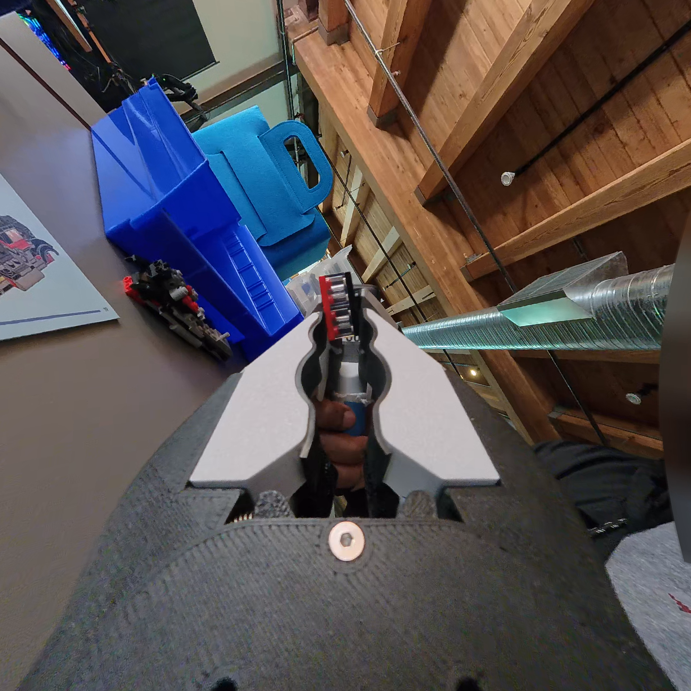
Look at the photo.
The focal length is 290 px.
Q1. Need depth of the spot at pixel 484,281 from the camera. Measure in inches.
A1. 157.4 in or so.

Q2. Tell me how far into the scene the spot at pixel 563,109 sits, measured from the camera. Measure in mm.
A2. I'd estimate 2208 mm.

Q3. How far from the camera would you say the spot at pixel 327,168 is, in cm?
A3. Roughly 61.3 cm.

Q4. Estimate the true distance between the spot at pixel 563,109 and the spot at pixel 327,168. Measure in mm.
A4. Looks like 2730 mm.

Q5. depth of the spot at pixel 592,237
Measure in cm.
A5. Roughly 252.0 cm from the viewpoint.

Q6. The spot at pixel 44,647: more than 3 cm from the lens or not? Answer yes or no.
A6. yes

